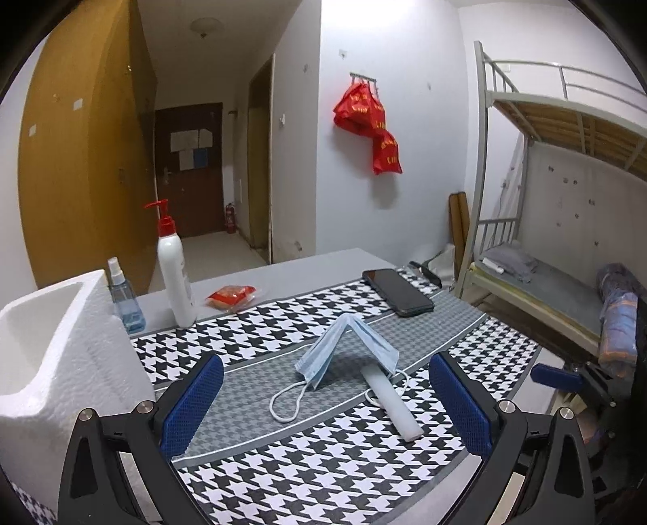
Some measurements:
Which one is more in the foreground, the pump bottle @ (174, 275) or the black phone @ (398, 292)? Use a full sentence. Of the pump bottle @ (174, 275) and the black phone @ (398, 292), nearest the camera position is the pump bottle.
Is the surface at (360, 217) at a shallower depth than the red packet @ (231, 293)? (yes/no) no
What's the camera depth reading for the small spray bottle @ (123, 301)? Round it. Use a full sentence. In camera coordinates, the small spray bottle @ (123, 301) has a depth of 30 centimeters.
Work out how far the light blue face mask @ (325, 348) is from the camera's viewpoint. Round it. Use a full sentence. The light blue face mask @ (325, 348) has a depth from the camera of 27 centimeters.
Give me the depth of the white soft bar @ (390, 397). Round it. Use a full sentence. In this image, the depth of the white soft bar @ (390, 397) is roughly 24 centimeters.
Tell me the distance from the camera to the surface at (173, 147). Round it. Use a full sentence. The camera depth at the surface at (173, 147) is 270 centimeters.
Say the depth of the surface at (201, 469). Round it. Use a full sentence. The surface at (201, 469) has a depth from the camera of 16 centimeters.
